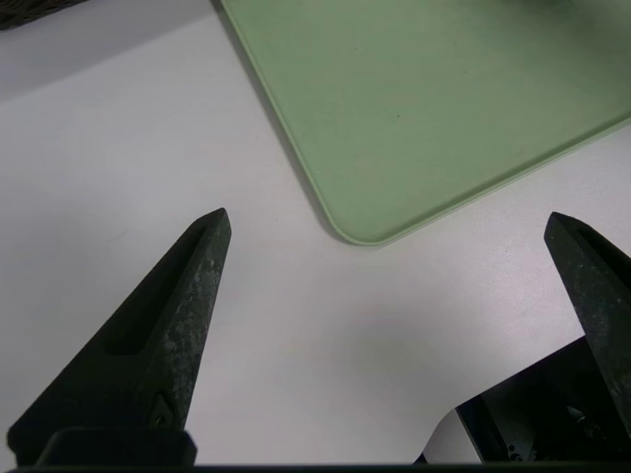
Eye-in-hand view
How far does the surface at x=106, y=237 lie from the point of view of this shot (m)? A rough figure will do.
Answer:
Depth: 0.34 m.
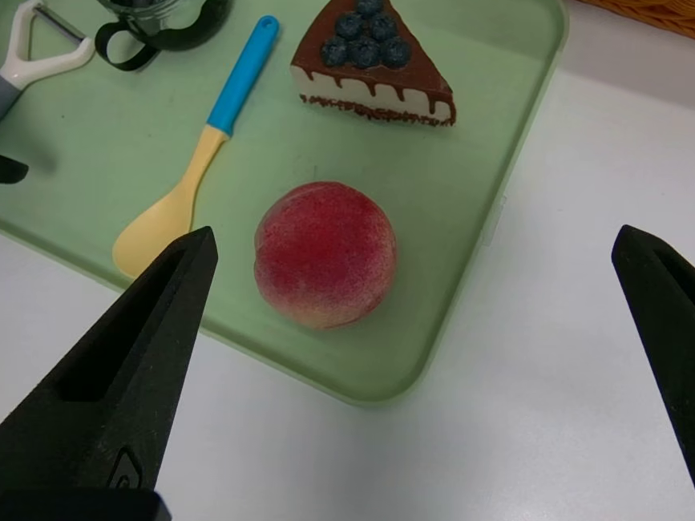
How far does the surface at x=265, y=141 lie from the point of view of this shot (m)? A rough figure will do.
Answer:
Depth: 0.33 m.
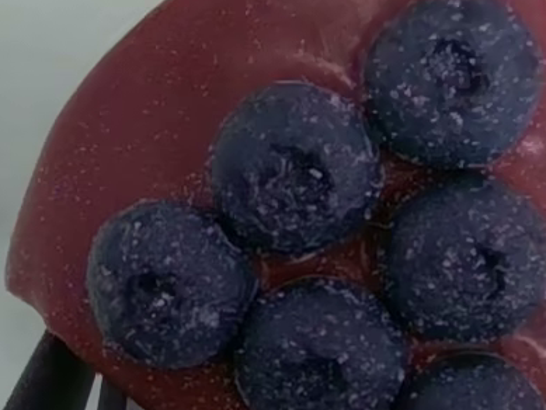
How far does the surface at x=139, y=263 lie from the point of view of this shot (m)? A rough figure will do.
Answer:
Depth: 0.09 m.
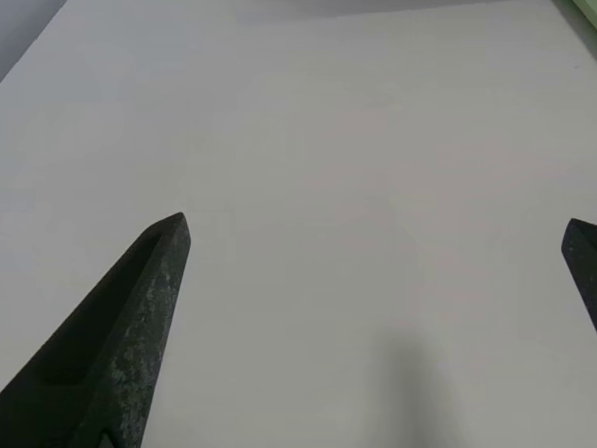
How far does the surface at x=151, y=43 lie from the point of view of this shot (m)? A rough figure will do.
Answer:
Depth: 0.40 m.
